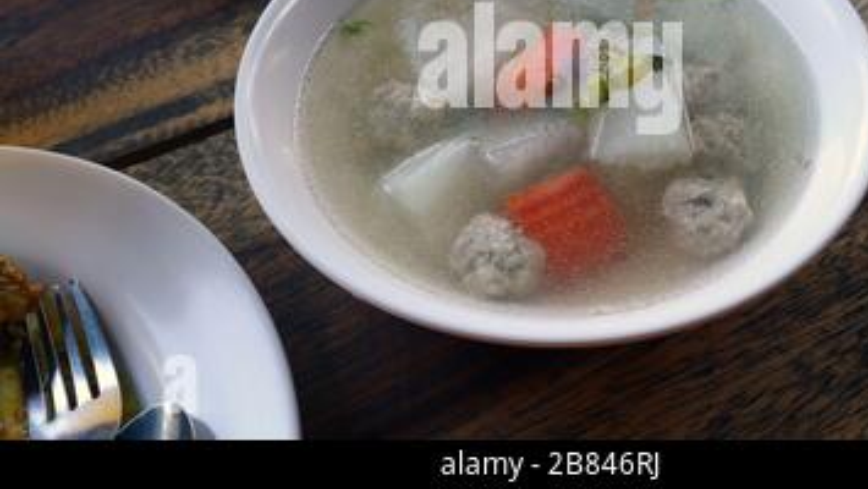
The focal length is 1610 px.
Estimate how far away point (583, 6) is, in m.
0.57
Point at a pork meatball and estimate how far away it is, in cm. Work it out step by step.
Location: (497, 260)
Opposite edges: (456, 240), (541, 277)
Apparent span = sqrt((541 - 456)**2 + (277 - 240)**2) = 93 px
Real span ~ 2.8 cm
Depth = focal length * real span / apparent span = 1610 * 2.8 / 93 = 48.5 cm
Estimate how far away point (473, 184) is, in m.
0.52
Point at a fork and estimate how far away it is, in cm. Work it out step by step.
Location: (69, 370)
Opposite edges: (59, 287), (79, 438)
Apparent span = sqrt((79 - 59)**2 + (438 - 287)**2) = 152 px
Real span ~ 4.4 cm
Depth = focal length * real span / apparent span = 1610 * 4.4 / 152 = 46.6 cm
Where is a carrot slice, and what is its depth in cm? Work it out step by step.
Location: (570, 221)
Opposite edges: (526, 189), (617, 253)
Apparent span = sqrt((617 - 526)**2 + (253 - 189)**2) = 111 px
Real span ~ 3.5 cm
Depth = focal length * real span / apparent span = 1610 * 3.5 / 111 = 50.8 cm
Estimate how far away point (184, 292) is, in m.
0.48
